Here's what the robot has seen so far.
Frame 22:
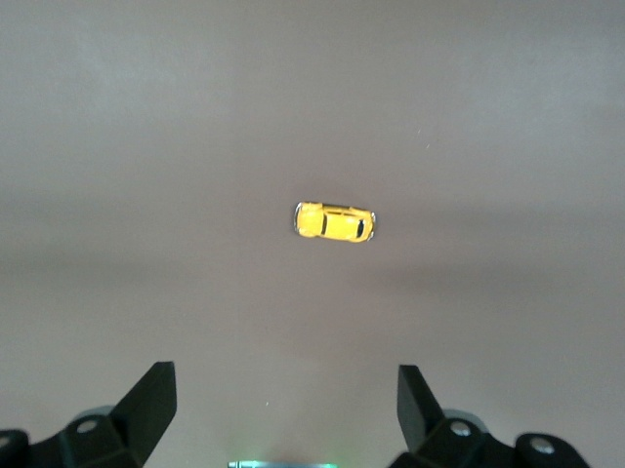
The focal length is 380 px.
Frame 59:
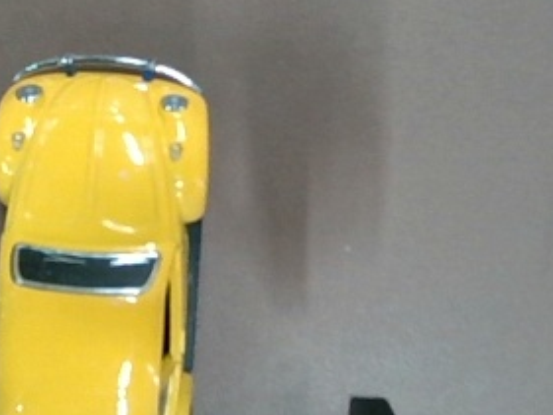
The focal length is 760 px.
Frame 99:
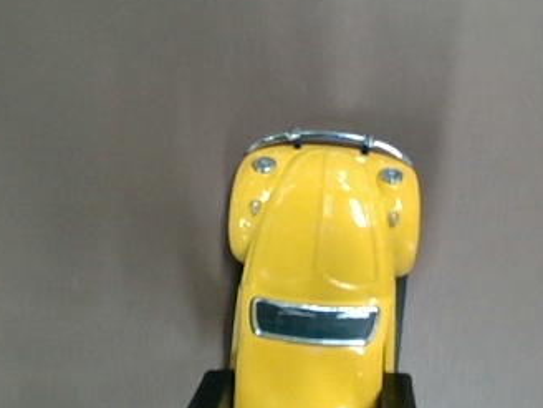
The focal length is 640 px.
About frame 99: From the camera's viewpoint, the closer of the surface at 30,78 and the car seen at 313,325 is the car seen at 313,325.
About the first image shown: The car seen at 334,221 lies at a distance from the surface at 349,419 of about 36 centimetres.
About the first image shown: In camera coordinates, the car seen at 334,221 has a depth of 51 centimetres.
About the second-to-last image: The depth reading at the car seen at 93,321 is 15 centimetres.
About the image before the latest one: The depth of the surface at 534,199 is 19 centimetres.
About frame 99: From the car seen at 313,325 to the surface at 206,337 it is 5 centimetres.
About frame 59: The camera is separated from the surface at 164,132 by 16 centimetres.
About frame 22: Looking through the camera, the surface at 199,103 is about 50 centimetres away.
